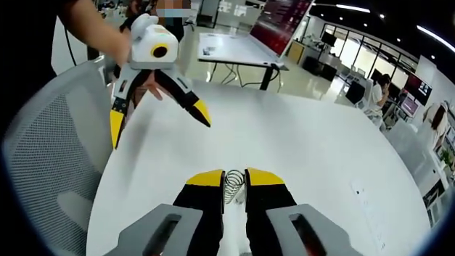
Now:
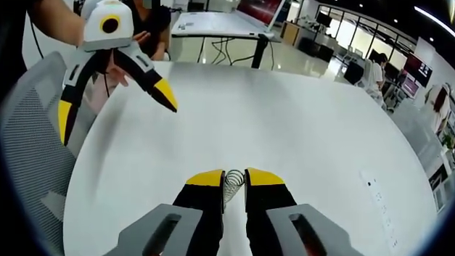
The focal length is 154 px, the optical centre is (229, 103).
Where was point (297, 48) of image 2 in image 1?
[302, 67]
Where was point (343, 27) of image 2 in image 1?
[347, 46]
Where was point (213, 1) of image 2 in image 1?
[222, 14]
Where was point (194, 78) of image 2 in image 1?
[212, 96]
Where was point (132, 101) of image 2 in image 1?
[159, 111]
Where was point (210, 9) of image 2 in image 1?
[218, 22]
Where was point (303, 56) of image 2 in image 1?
[307, 75]
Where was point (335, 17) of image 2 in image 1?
[340, 36]
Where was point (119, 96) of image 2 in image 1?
[146, 106]
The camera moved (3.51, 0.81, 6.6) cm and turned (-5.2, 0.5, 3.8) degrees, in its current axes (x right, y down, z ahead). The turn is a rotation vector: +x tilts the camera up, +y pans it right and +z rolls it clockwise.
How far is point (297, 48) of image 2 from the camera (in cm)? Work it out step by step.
In image 1: (302, 67)
Lens distortion: too large to triangulate
Depth ≈ 439.9 cm
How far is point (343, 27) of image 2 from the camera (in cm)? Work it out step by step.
In image 1: (347, 46)
Lens distortion: too large to triangulate
Depth ≈ 410.1 cm
